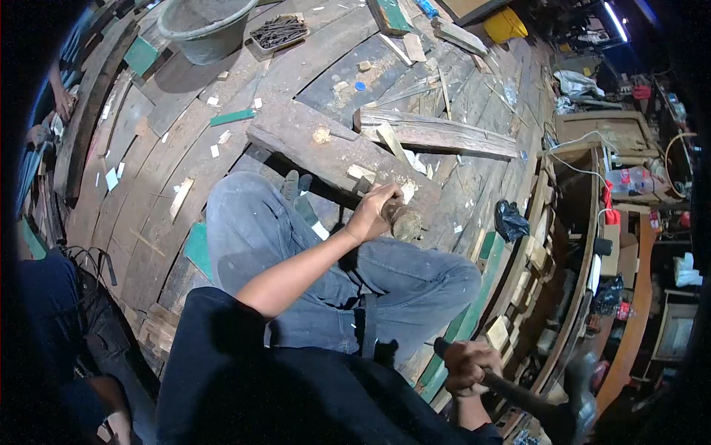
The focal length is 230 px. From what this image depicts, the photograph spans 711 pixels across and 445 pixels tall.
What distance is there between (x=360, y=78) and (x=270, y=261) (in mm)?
623

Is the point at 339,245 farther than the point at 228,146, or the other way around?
the point at 228,146

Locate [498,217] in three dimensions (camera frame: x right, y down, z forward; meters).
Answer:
(0.653, -0.007, 0.956)

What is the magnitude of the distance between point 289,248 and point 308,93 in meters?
0.465

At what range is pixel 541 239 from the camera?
102.9cm

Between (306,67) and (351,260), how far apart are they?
1.918ft

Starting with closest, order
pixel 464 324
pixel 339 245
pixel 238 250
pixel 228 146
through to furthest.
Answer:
pixel 238 250
pixel 339 245
pixel 228 146
pixel 464 324

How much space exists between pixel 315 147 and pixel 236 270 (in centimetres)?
33.4

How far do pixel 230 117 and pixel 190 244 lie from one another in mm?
348

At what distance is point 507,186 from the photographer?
1036mm

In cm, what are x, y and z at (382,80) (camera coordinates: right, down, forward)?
(6.7, -47.7, 68.1)

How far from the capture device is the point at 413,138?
0.672 metres

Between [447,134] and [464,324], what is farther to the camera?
[464,324]

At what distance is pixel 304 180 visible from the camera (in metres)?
0.513

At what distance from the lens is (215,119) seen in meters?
0.479

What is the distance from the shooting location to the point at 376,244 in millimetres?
573

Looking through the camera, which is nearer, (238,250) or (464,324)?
(238,250)

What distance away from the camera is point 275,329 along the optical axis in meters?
0.345

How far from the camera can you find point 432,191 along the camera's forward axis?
0.666 meters

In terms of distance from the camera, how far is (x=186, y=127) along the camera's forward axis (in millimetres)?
440

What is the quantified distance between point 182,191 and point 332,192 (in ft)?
1.379

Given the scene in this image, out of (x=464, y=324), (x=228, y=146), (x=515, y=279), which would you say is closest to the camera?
(x=228, y=146)

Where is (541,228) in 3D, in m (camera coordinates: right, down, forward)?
(1.073, 0.062, 1.055)
